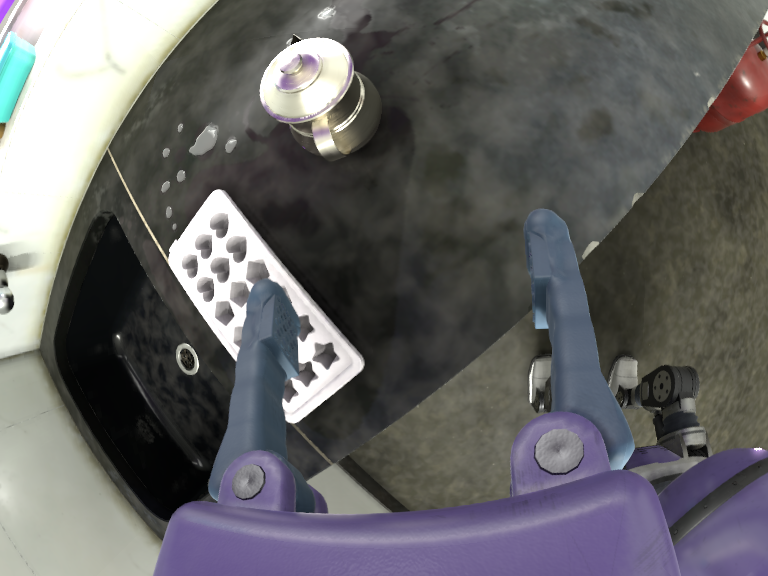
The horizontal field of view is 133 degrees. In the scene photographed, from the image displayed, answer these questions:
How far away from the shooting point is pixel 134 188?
1.221 feet

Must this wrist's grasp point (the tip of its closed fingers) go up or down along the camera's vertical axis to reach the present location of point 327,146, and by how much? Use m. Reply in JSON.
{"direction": "up", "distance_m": 0.099}

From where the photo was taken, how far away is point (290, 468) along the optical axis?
0.231 ft

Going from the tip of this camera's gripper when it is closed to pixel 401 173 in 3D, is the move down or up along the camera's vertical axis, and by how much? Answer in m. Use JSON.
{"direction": "up", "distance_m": 0.101}

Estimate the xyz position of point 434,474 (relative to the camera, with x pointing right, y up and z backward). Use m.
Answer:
(0.205, -0.756, -1.189)

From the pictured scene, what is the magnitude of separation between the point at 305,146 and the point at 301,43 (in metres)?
0.10

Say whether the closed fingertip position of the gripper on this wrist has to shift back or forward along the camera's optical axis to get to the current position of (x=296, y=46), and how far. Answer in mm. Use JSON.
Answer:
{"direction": "forward", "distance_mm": 76}

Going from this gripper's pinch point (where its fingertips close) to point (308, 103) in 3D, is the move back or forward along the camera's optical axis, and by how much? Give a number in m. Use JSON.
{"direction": "forward", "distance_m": 0.078}

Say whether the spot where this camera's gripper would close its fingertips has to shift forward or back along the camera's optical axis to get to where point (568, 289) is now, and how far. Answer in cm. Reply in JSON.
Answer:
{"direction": "back", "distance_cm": 5.3}

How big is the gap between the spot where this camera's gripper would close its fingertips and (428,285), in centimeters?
17.4

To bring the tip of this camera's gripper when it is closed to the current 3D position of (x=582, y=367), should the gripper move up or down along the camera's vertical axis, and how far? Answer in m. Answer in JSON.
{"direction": "down", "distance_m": 0.024}

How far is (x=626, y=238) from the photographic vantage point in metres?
0.96

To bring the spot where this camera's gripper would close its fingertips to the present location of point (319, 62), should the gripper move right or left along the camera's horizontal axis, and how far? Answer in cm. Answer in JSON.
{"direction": "left", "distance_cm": 5.4}

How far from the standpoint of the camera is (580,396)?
0.187 ft

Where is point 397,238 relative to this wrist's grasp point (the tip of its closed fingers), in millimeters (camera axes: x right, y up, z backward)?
(5, 40, -172)

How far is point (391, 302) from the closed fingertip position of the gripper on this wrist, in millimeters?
180

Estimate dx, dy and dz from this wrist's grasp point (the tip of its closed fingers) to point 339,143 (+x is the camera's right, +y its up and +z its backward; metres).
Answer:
(-0.047, 0.123, -0.141)

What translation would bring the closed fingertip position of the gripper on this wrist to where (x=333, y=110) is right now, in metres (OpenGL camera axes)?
(-0.046, 0.130, -0.093)

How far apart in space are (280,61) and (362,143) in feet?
0.37

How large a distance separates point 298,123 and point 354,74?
6.2 centimetres
